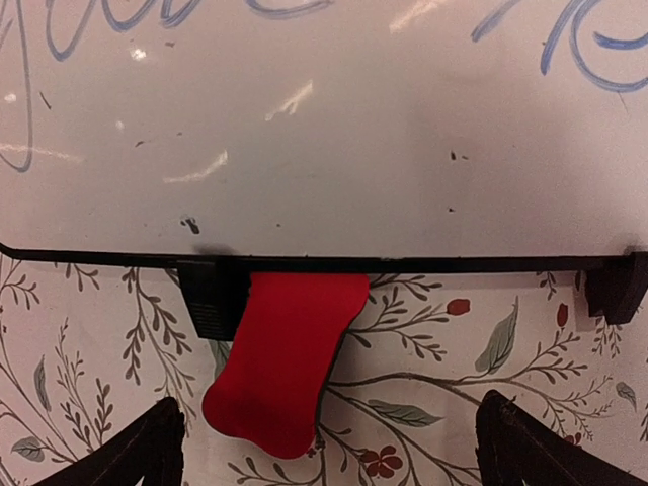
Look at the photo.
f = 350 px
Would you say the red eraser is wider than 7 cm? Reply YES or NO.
NO.
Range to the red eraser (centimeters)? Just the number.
10.0
